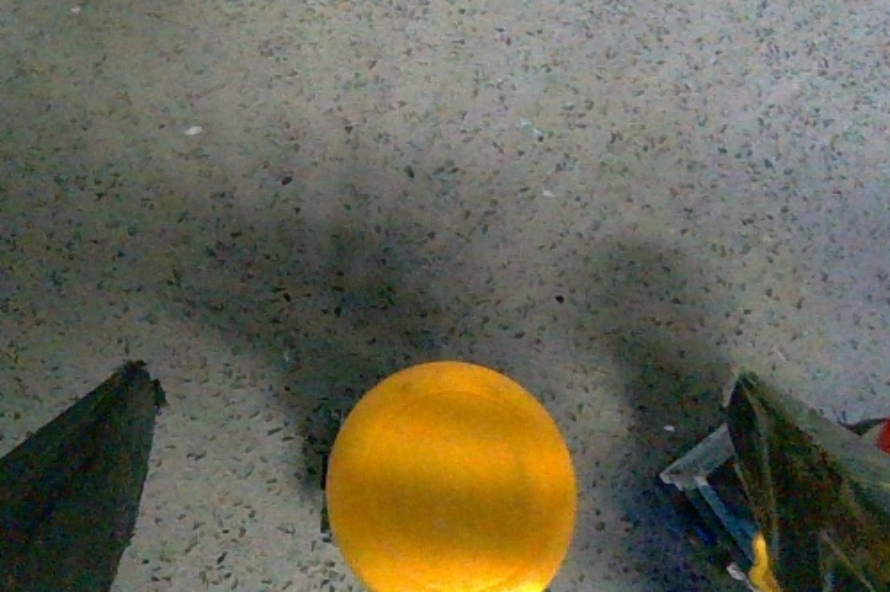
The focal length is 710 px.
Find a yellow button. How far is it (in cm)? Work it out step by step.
Pixel: (449, 496)
Edges: (326, 495), (577, 495)
Apparent size = 577 - 326 = 251 px
Actual size: about 3.8 cm
Distance = focal length * actual size / apparent size = 710 * 3.8 / 251 = 10.7 cm
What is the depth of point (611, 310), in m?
0.20
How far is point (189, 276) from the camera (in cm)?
19.2
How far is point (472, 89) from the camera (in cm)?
22.0
